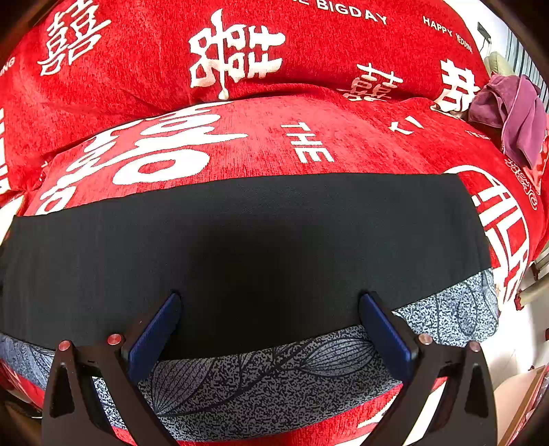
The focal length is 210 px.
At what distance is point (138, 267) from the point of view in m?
0.12

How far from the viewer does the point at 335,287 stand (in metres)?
0.11

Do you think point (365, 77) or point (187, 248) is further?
point (365, 77)

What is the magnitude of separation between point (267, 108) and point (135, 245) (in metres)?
0.28

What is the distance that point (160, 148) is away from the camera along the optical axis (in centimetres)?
21.4

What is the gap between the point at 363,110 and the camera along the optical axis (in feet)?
1.12

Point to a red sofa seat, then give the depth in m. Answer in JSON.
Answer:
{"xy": [261, 144], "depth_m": 0.198}

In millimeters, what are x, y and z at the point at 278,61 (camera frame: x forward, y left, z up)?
(301, -18, 322)

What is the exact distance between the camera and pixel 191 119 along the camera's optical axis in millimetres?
281

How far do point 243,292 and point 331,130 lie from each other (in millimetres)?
216

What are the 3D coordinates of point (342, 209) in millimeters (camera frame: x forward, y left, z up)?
(142, -52, 17)

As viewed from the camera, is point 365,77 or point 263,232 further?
point 365,77

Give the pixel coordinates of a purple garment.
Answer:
(511, 113)

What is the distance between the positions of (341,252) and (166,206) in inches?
4.88

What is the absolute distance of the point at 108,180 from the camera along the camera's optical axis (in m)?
0.18

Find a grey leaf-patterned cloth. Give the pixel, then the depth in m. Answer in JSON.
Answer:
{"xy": [275, 374], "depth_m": 0.089}

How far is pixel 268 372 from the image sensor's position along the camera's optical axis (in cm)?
9.0

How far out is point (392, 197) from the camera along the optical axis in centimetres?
15.0

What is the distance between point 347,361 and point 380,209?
0.356ft

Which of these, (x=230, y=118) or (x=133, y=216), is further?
(x=230, y=118)
